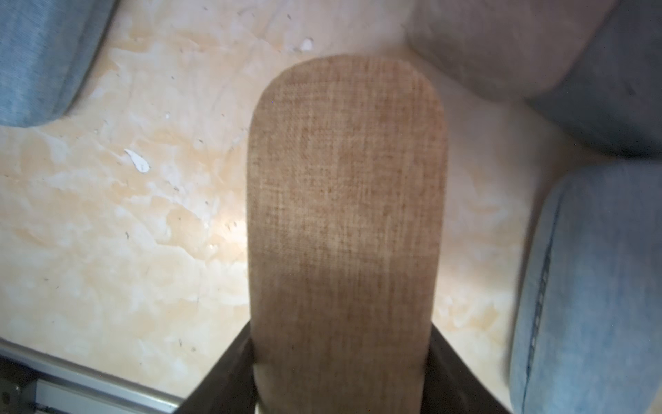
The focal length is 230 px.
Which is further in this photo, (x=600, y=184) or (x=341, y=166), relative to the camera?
(x=600, y=184)

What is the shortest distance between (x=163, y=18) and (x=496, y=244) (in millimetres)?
229

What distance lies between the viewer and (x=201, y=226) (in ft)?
0.488

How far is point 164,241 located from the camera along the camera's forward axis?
0.497 feet

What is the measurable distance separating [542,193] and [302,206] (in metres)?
0.152

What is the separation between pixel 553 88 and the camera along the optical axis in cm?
10.1

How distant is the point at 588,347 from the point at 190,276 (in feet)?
0.753

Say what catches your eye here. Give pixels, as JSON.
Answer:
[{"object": "tan fabric glasses case", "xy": [345, 214]}]

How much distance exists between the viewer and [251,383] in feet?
0.271

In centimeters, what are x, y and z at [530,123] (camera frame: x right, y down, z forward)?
(11.3, -4.3, 13.1)

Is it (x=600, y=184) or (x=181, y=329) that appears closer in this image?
(x=600, y=184)

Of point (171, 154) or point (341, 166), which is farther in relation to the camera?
point (171, 154)

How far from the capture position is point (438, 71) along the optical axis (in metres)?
0.128

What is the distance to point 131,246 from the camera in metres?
0.153

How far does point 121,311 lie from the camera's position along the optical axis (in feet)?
0.530

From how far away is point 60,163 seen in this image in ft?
0.474

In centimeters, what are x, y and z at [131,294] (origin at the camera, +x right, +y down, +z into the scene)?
(-13.7, 5.7, 15.9)
